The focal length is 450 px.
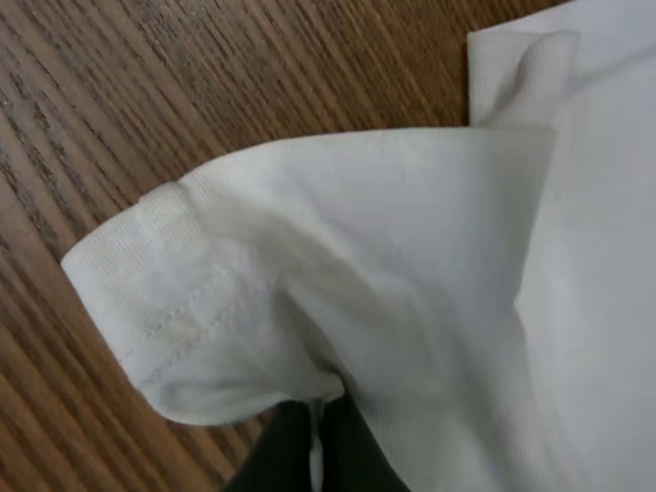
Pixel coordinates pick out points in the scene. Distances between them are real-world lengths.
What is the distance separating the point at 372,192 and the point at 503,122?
2.8 cm

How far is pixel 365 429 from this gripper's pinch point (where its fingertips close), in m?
0.03

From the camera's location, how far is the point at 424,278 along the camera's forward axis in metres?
0.09

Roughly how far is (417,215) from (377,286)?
16mm

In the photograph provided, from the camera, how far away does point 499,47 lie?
83 millimetres

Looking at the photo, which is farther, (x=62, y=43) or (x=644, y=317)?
(x=644, y=317)

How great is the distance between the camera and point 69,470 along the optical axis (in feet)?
0.32

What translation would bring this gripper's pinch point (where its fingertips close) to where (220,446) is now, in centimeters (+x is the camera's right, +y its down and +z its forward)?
(-2.2, 1.1, 0.4)

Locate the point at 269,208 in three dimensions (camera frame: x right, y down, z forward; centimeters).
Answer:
(-1.1, -0.7, 8.4)

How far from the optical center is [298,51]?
81 mm

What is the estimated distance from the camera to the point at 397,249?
0.283 feet

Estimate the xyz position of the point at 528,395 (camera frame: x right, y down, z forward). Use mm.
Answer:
(44, 33, 98)

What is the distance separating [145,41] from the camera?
7.8 centimetres

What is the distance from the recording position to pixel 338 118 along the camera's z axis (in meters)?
0.08

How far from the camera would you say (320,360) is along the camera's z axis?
0.09 meters

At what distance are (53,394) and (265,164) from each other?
0.221 feet

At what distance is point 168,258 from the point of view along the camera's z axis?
0.275 feet

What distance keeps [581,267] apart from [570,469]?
0.05 metres

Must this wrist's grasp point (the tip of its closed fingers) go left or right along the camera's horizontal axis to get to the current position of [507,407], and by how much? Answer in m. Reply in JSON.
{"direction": "right", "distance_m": 0.042}

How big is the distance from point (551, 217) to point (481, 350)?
0.03 meters

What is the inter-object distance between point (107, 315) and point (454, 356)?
0.07 m

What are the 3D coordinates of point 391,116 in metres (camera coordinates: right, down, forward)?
(0.012, -0.025, 0.085)

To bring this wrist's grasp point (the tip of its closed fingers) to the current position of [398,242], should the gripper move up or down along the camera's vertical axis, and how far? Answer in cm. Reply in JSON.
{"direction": "up", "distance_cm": 3.5}

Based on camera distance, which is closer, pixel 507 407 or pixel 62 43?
pixel 62 43
